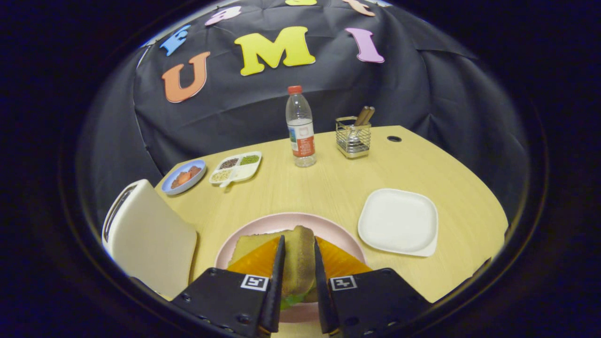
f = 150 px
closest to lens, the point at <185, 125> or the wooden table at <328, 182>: wooden table at <328, 182>
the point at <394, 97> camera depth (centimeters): 62
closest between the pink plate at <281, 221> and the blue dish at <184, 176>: pink plate
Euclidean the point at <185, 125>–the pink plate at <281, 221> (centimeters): 77
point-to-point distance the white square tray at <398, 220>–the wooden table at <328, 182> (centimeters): 18
